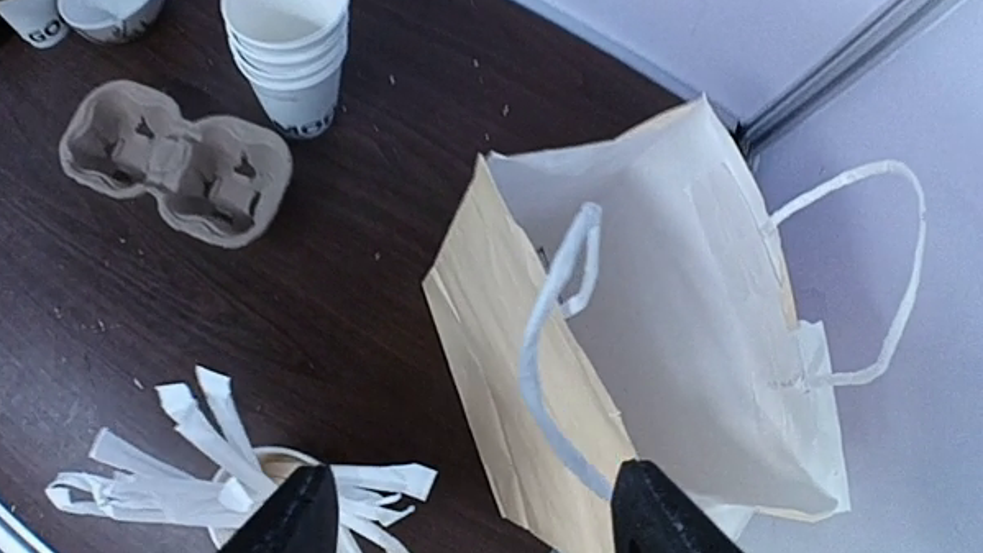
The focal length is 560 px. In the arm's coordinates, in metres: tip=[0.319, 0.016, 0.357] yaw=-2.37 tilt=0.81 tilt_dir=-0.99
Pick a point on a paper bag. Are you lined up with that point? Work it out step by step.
Paper bag: at (675, 353)
Spot straight below the gripper: (388, 427)
Error right in the picture ≈ 0.140 m
Error up in the picture ≈ 0.039 m
Picture right, in the arm's axes = (cos(yaw), sin(yaw)) = (cos(-2.37), sin(-2.37)) = (-0.717, -0.697)
Picture up, in the arm's axes = (-sin(yaw), cos(yaw)) = (0.697, -0.717)
Move = error right × picture right + error up × picture up = 0.140 × (-0.717, -0.697) + 0.039 × (0.697, -0.717) = (-0.073, -0.126) m
Goal = tip + move = (0.319, 0.016) + (-0.073, -0.126) = (0.246, -0.110) m
Distance to move = √((-0.073)² + (-0.126)²) = 0.146 m
Lined up (within 0.02 m)? 0.146 ≥ 0.02, so no
